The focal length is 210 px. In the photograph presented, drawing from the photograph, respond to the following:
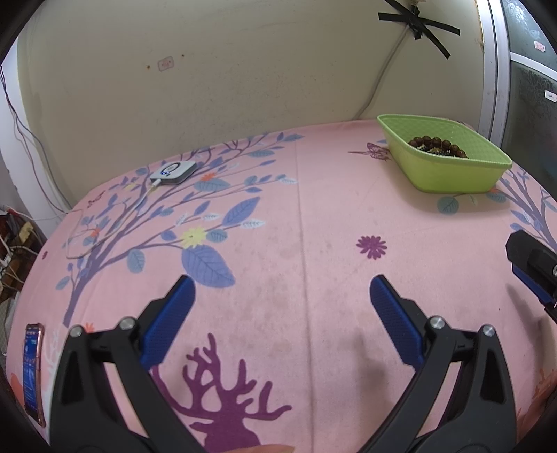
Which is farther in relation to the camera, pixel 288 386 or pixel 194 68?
pixel 194 68

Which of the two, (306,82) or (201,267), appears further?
(306,82)

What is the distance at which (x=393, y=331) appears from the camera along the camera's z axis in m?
0.077

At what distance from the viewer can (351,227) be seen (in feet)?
0.620

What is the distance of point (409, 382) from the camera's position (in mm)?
84

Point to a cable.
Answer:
[156, 183]

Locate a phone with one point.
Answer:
(32, 369)

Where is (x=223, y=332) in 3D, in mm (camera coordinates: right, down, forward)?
(-41, 79, 133)

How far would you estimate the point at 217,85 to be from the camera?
334mm

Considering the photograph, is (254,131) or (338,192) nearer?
(338,192)

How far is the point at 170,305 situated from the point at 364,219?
0.176m

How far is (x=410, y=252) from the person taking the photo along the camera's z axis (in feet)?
0.507

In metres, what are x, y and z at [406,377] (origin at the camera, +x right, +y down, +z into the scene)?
(0.076, 0.094, 0.087)

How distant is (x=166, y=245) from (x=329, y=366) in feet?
0.648

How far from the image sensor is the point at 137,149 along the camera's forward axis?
0.401 metres

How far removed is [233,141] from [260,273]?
1.095ft

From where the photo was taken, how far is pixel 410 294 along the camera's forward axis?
129 millimetres

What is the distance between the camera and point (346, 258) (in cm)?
16.5

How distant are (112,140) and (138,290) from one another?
16.65 inches

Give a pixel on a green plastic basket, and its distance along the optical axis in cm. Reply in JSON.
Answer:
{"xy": [452, 174], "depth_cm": 16.9}

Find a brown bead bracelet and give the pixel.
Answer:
[436, 144]
